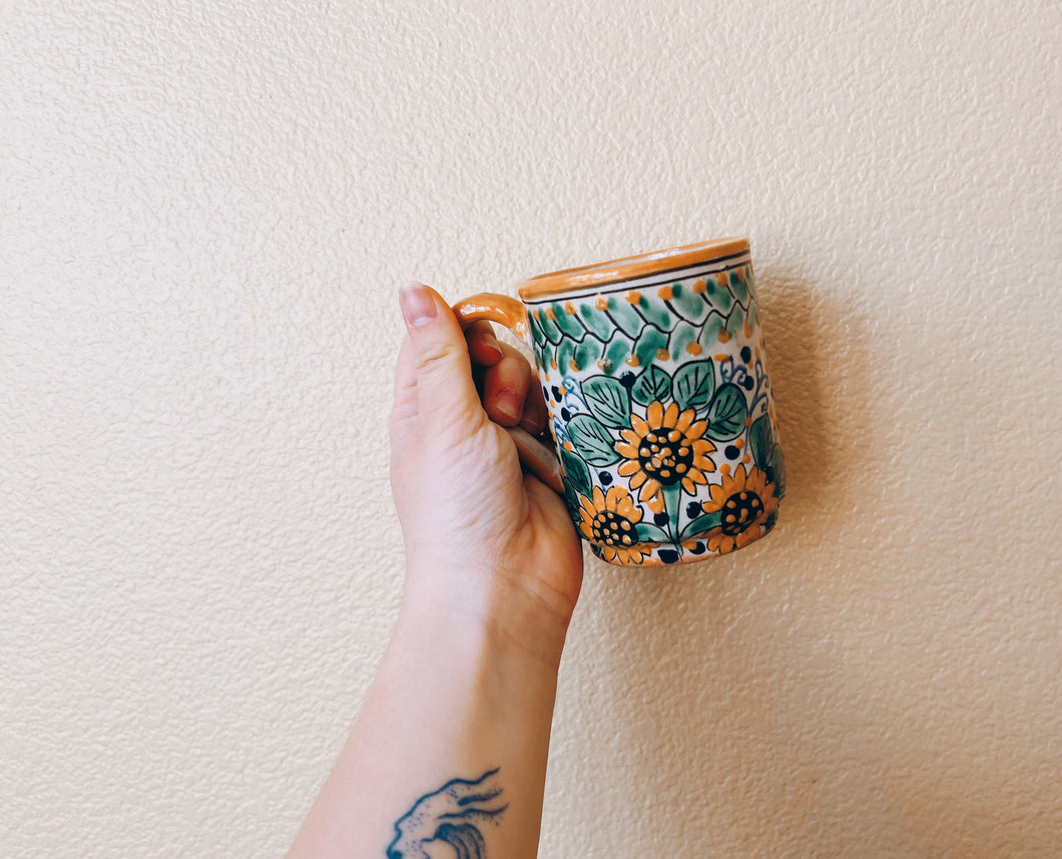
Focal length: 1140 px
Operator: How wide does the mug handle at (517, 327) measure, in cm?
Robot: 3.2
Operator: How much length does the mug handle at (517, 327) have, in cm?
Robot: 7.9
Operator: What is the direct line distance between the mug handle at (517, 327) and the mug rim at (632, 266), in cm?
Robot: 6.0
Operator: How wide must the gripper open to fit around the hand-painted mug at (655, 398), in cm?
Robot: 8.9
Operator: Give me the range from the camera to the mug handle at (517, 327). (Unit: cm)
Robot: 41.9
Operator: Please tell me how long the mug rim at (632, 266) is. (Unit: cm)
Robot: 7.8
Operator: depth from camera for the mug rim at (632, 266)
(Unit: cm)
Robot: 37.5
Operator: distance from camera to the hand-painted mug at (655, 398), in cm?
Robot: 38.4
